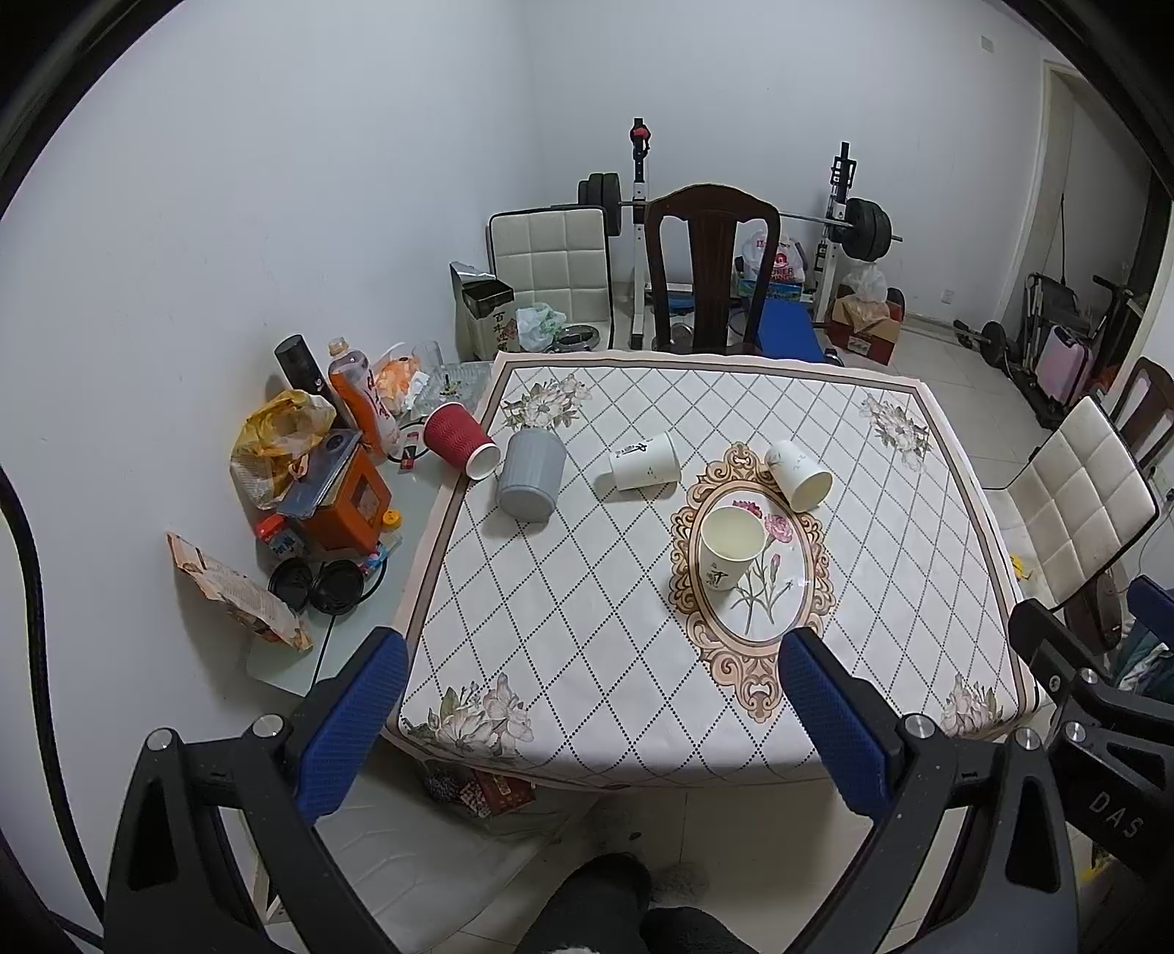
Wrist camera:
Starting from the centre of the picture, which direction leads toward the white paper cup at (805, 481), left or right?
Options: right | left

right

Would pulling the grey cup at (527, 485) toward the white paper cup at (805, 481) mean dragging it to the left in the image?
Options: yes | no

no

